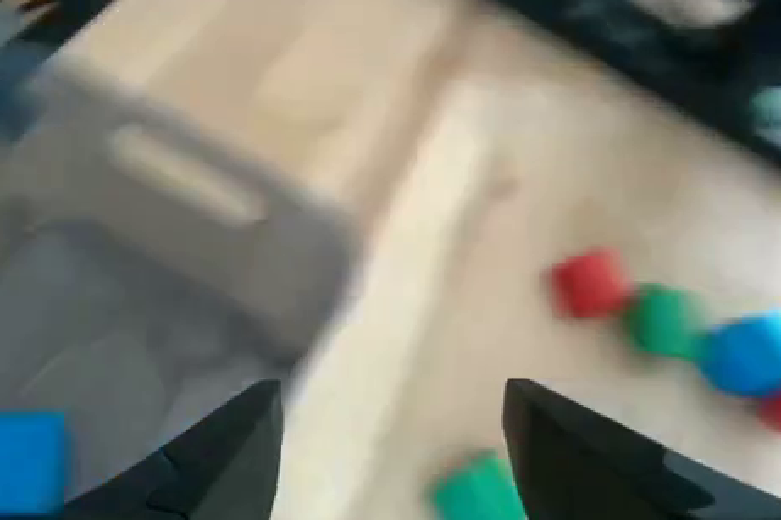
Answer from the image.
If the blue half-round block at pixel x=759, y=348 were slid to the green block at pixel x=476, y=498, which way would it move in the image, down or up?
down
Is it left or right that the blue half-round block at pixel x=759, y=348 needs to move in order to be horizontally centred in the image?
left
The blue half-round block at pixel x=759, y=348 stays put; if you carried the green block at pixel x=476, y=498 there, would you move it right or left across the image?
right
